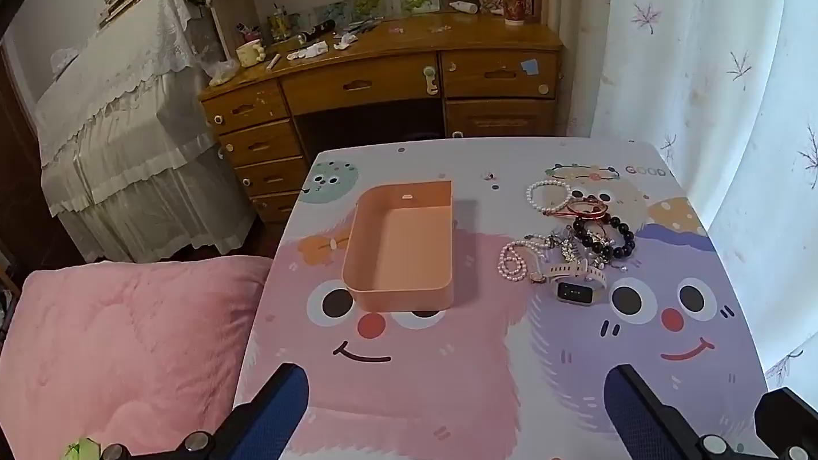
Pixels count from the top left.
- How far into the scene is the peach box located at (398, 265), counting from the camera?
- 45.0 centimeters
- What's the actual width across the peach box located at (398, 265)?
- 13.5 centimeters
